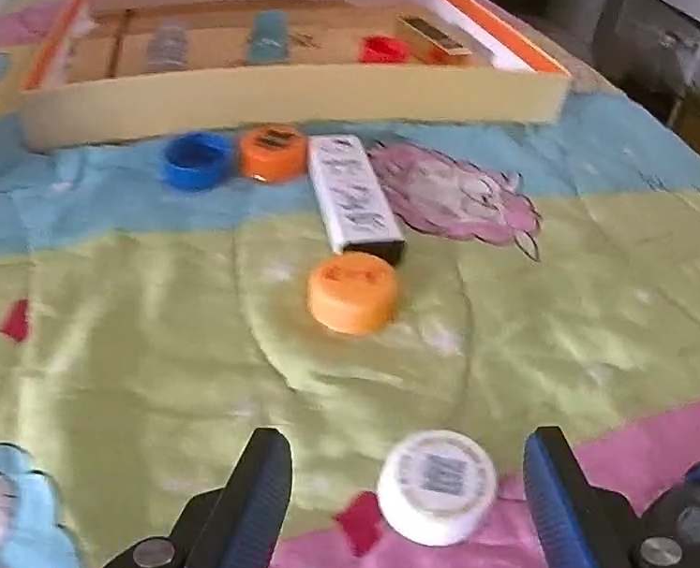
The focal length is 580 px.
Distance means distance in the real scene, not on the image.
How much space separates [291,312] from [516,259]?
93mm

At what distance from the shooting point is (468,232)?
235mm

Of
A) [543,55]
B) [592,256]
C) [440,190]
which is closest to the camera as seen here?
[592,256]

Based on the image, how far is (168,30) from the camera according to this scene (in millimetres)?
310

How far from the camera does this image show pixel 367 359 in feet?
0.589

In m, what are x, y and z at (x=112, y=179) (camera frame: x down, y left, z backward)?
(-0.045, 0.104, -0.233)

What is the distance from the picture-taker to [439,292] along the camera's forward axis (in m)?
0.206

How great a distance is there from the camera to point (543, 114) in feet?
1.038

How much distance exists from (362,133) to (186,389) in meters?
0.164

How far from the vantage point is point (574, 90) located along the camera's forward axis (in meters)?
0.373

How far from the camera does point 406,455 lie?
0.143m

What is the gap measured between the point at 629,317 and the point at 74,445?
7.80 inches

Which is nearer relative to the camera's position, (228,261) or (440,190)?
(228,261)

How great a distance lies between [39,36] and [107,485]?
37.8 centimetres

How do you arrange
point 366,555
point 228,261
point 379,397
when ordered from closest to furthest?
point 366,555 < point 379,397 < point 228,261

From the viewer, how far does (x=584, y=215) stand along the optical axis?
9.93 inches

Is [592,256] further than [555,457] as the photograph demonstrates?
Yes

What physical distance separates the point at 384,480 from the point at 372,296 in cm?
6.4

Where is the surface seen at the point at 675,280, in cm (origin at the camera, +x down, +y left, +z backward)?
(-0.2, -14.3, -22.5)

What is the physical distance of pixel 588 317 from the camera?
0.202 meters

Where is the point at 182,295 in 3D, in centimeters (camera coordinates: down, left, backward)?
(0.4, 5.8, -19.3)

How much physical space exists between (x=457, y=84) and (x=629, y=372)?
178mm

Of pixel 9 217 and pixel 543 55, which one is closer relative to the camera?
pixel 9 217
